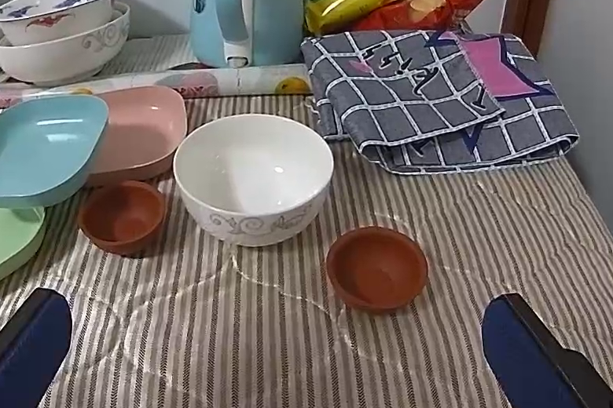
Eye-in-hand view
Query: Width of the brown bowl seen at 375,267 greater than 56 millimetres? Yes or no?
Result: yes
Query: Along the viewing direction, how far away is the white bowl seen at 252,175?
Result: Close to 415 millimetres.
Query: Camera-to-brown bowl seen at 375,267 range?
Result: It's roughly 350 millimetres from the lens.
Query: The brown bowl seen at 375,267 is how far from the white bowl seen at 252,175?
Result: ~133 millimetres
